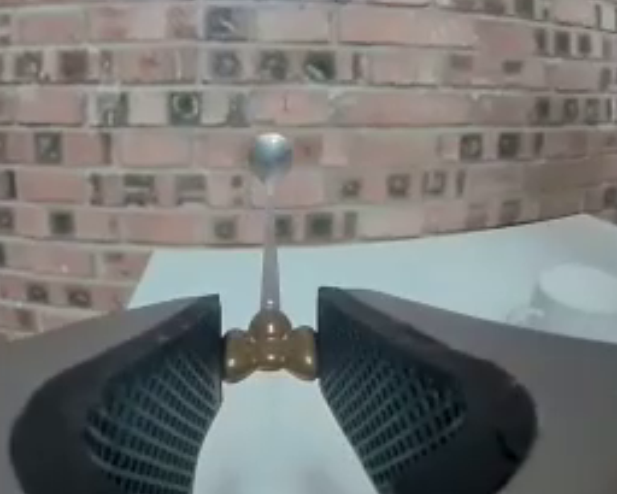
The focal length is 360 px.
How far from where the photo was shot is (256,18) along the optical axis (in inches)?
16.81

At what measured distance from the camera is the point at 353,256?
1.853ft

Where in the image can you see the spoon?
(271, 218)

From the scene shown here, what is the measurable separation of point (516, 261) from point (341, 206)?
28.1 centimetres

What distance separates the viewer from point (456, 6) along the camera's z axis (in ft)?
1.527

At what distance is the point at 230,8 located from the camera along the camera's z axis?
0.415m

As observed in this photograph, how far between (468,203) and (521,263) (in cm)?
13.8

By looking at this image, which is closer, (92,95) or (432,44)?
(92,95)

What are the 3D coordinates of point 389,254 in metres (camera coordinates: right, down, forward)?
(0.123, 0.014, 0.574)

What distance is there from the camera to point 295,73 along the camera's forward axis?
47.1 centimetres

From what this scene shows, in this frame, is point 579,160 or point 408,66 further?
point 579,160

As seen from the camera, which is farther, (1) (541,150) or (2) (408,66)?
(1) (541,150)

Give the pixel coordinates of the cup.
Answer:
(582,295)

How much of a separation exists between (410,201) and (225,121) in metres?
0.320

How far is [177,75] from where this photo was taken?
0.444 meters

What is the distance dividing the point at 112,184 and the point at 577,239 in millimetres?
764

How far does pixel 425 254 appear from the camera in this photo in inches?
22.54

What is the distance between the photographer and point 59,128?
1.468ft

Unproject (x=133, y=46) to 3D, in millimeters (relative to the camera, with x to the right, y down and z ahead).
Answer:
(-247, -264, 415)
